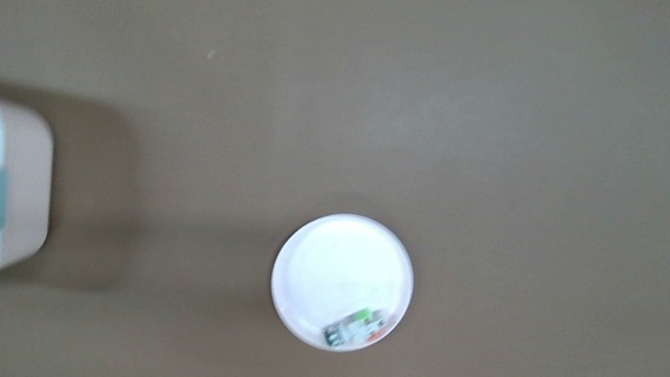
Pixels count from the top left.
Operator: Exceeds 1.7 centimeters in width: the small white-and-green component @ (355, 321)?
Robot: yes
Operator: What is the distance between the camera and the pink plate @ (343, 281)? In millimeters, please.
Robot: Roughly 612 millimeters.
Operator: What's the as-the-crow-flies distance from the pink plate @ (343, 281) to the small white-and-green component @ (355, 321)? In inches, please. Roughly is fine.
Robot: My estimate is 2 inches.
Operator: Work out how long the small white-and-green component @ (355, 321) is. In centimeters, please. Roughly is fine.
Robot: around 8 centimeters
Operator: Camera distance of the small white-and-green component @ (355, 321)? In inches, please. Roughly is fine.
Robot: The camera is 24 inches from the small white-and-green component @ (355, 321).
